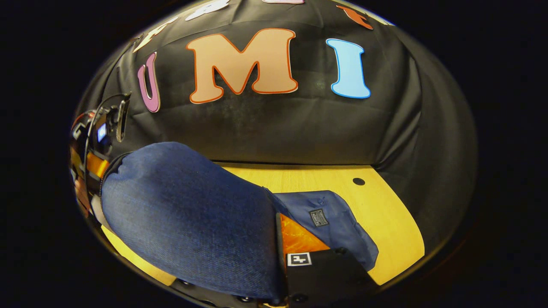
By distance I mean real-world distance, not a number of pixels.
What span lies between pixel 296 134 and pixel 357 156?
0.30 meters

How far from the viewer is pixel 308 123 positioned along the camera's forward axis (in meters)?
0.45

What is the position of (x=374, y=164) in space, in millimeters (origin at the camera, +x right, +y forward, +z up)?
(486, 543, -34)

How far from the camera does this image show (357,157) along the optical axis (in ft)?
1.70

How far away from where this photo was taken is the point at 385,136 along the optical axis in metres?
0.46

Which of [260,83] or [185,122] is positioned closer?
[260,83]

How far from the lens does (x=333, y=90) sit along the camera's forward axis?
381mm

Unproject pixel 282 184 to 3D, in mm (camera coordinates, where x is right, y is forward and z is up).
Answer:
(26, 457, -103)

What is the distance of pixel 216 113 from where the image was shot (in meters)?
0.42

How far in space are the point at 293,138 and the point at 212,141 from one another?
30.7 cm

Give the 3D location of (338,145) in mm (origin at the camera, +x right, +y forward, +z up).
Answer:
(245, 488, 55)

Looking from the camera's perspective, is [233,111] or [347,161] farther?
[347,161]

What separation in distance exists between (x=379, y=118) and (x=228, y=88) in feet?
1.91

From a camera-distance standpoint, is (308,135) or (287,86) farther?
(308,135)

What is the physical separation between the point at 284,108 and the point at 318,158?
0.25 meters

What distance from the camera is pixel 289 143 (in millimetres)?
485

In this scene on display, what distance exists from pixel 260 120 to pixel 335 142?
0.29m

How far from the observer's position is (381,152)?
0.51 m

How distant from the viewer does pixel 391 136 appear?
0.46m

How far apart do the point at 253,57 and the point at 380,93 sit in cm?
49.0

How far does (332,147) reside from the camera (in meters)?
0.49
